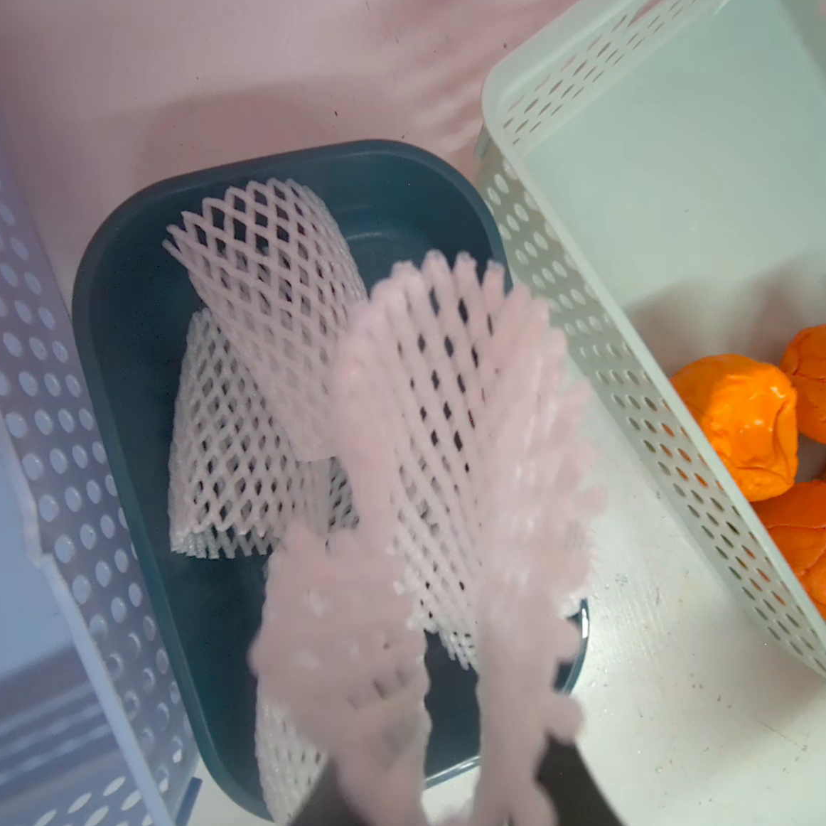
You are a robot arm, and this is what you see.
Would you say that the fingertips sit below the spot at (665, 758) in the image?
Nope.
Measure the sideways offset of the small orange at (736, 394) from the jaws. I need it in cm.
Right 13.6cm.
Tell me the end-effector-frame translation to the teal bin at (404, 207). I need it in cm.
Left 2.3cm; up 6.2cm; forward 17.8cm.
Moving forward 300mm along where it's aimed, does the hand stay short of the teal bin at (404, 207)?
Nope.
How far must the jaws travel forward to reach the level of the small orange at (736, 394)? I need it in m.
About 0.144m.
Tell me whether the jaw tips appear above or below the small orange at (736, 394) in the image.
Below.
